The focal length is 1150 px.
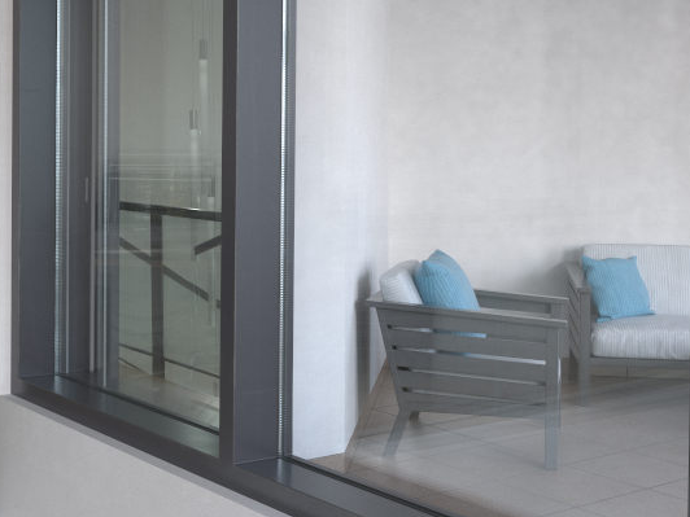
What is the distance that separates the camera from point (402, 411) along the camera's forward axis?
2.35 meters

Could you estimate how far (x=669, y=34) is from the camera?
1.82m

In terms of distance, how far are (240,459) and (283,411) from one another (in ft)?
0.48

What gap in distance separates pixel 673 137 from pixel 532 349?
1.53 feet

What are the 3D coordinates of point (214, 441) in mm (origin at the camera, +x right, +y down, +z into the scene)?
(-320, 447, 2834)

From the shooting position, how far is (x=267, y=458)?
268 cm

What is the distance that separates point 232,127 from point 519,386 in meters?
0.90

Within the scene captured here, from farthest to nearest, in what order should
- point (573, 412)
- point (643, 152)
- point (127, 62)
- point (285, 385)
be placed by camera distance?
point (127, 62), point (285, 385), point (573, 412), point (643, 152)

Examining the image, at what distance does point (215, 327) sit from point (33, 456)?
2.90 ft

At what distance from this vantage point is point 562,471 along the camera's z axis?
2.03 meters

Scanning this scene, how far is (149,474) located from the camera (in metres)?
2.84

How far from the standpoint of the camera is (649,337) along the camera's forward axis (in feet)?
6.16

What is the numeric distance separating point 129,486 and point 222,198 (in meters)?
0.82

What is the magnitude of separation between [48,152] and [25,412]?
81 centimetres

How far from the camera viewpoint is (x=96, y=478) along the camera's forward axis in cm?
307

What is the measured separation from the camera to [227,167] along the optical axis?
2591mm

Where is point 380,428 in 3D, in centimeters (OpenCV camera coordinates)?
(7, 35, 241)

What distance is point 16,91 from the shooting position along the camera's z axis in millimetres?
3523

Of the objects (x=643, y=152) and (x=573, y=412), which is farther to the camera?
(x=573, y=412)

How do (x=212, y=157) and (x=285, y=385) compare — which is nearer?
(x=285, y=385)

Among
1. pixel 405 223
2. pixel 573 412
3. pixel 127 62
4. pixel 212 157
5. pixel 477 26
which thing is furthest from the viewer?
pixel 127 62

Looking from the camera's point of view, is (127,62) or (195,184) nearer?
(195,184)

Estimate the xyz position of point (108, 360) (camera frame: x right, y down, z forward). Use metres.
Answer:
(-0.69, 0.30, 3.36)
